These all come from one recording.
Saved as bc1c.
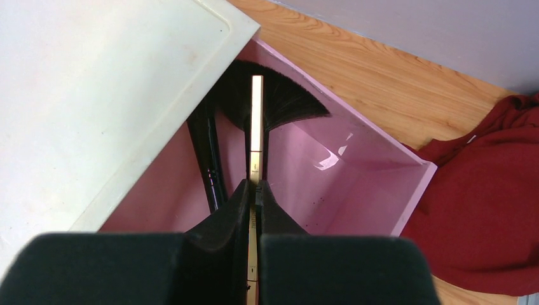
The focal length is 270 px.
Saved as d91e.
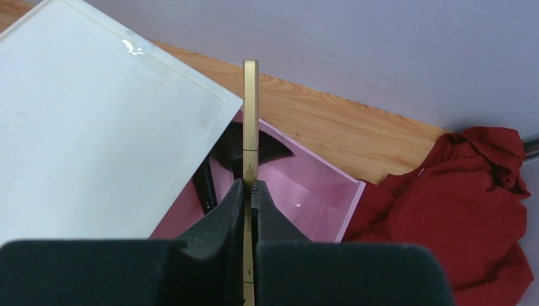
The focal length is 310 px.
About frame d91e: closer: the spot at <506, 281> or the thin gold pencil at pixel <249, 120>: the thin gold pencil at pixel <249, 120>
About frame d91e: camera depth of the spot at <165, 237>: 26.1 cm
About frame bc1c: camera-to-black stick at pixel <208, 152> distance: 18.2 cm
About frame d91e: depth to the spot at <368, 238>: 44.7 cm
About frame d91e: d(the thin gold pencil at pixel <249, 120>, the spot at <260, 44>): 36.5 cm
